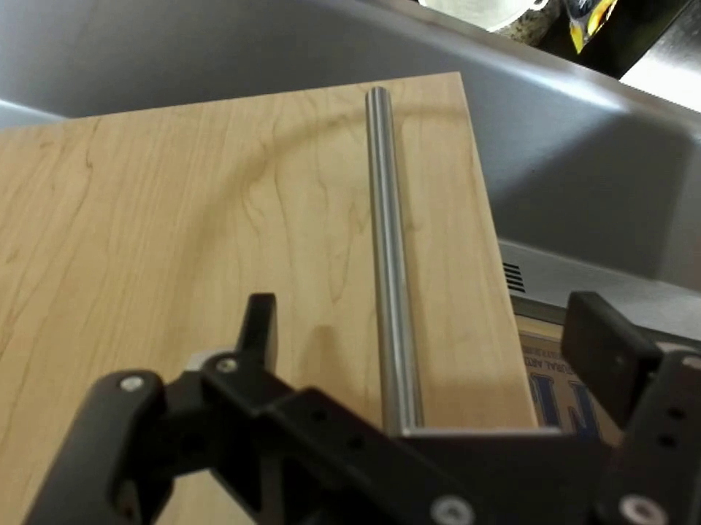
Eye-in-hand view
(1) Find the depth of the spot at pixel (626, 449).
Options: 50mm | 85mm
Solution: 85mm
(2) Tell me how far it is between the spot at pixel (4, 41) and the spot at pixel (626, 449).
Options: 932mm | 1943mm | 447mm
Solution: 447mm
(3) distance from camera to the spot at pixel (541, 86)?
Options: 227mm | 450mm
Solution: 450mm
